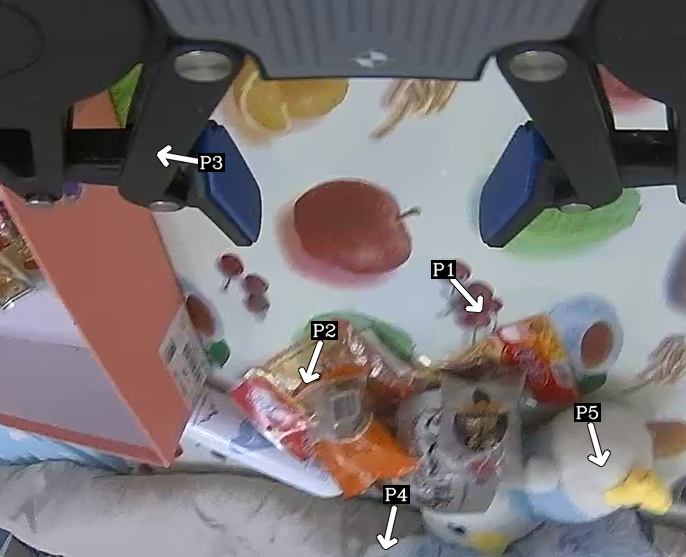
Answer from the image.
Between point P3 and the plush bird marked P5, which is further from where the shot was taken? The plush bird marked P5.
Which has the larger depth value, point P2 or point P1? Point P2.
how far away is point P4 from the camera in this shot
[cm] About 57.7 cm.
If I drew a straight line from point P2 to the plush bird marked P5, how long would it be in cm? About 27.5 cm.
